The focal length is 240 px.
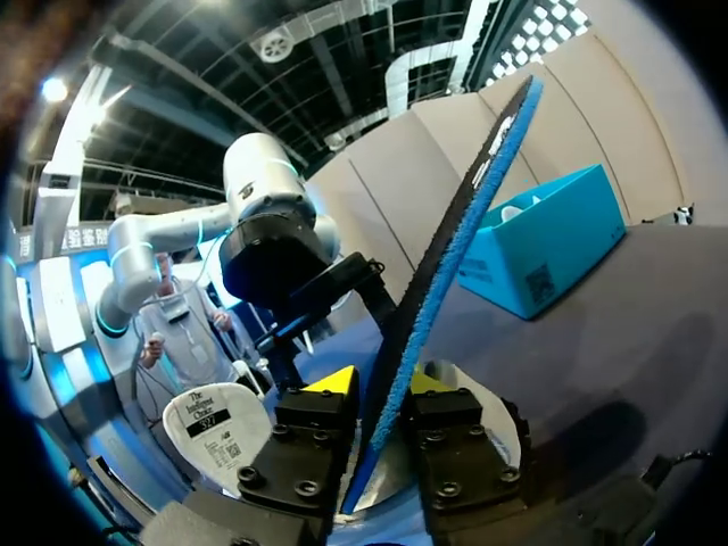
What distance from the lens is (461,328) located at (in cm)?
40.2

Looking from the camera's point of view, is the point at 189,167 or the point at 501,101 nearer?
the point at 501,101

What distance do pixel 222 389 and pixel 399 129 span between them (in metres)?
1.965

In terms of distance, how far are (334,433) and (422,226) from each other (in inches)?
70.81

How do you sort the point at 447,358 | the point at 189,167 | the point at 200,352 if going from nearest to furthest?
the point at 447,358, the point at 200,352, the point at 189,167

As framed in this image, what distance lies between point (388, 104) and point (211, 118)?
3.856m

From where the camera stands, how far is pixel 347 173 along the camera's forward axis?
1852 millimetres

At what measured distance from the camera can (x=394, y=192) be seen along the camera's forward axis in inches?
69.74

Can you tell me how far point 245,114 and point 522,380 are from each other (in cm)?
518.5

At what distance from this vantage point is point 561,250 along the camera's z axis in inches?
10.71

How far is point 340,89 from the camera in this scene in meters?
3.863

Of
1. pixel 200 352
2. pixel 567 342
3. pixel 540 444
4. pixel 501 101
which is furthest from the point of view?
pixel 501 101

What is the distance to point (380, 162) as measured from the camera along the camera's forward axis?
68.40 inches

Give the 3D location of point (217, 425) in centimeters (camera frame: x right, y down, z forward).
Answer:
(-10.9, 9.9, 11.2)

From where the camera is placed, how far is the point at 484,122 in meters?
1.608

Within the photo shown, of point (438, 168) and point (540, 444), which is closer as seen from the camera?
point (540, 444)

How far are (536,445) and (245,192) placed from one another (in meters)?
0.353

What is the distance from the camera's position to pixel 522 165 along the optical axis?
166.0 centimetres

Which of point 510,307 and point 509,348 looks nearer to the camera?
point 509,348

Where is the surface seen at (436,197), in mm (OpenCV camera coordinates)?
(418, -614, 1678)

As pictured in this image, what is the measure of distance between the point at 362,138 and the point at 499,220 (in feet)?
5.147

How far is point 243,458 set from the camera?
0.112m

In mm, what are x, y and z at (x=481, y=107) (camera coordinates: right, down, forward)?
(914, -1551, 1602)
